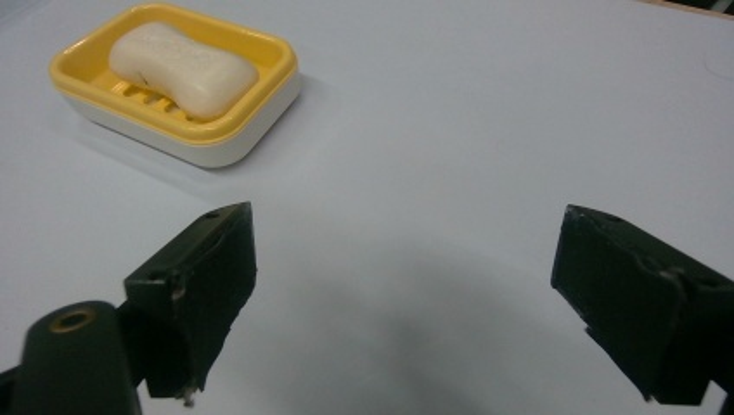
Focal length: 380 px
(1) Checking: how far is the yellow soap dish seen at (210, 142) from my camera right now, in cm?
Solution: That's 19.5 cm.
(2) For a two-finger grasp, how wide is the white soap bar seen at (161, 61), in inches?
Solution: I'd put it at 1.4 in.
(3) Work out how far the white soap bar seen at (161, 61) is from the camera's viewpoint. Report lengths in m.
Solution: Its depth is about 0.215 m.
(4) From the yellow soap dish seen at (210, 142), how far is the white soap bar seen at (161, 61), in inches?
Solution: I get 2.6 in.
